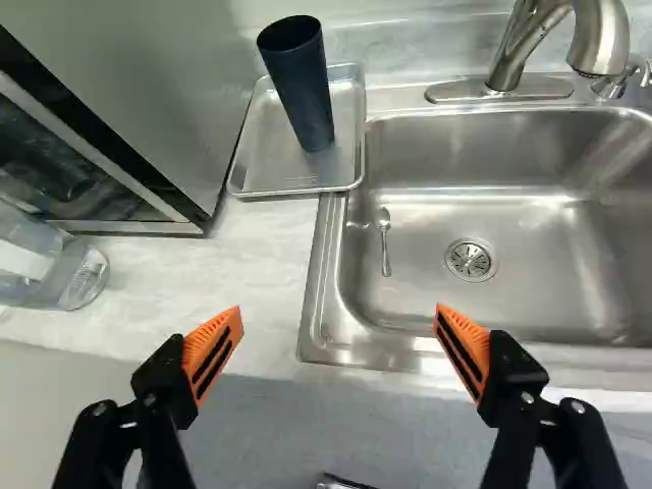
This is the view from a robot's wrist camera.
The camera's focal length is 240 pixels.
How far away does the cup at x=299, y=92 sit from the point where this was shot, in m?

roughly 0.344m

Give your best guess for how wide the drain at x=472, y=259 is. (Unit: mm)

roughly 101mm

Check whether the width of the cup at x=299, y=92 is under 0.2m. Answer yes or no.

yes

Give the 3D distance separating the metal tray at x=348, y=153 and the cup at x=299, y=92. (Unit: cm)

roughly 12.2cm

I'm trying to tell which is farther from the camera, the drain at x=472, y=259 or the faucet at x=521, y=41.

the drain

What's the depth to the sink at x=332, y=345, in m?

roughly 0.320m

